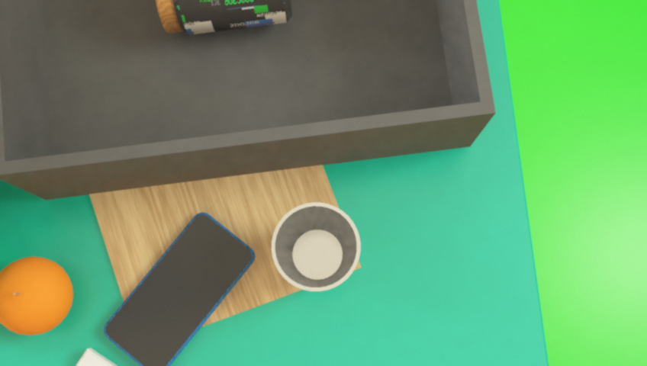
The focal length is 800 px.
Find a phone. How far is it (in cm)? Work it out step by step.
Position in the image: (179, 293)
Opposite edges: (128, 355), (231, 231)
Size in pixels = √((231 - 128)² + (355 - 231)²) = 161 px
True size ≈ 14.2 cm
Depth = focal length · true size / size in pixels = 800 · 14.2 / 161 = 70.6 cm
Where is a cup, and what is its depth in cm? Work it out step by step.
Position in the image: (316, 246)
Opposite edges: (271, 247), (359, 247)
Size in pixels = 359 - 271 = 88 px
True size ≈ 7.3 cm
Depth = focal length · true size / size in pixels = 800 · 7.3 / 88 = 66.4 cm
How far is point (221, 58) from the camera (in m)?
0.769
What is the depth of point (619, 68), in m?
1.695
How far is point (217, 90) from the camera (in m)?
0.763
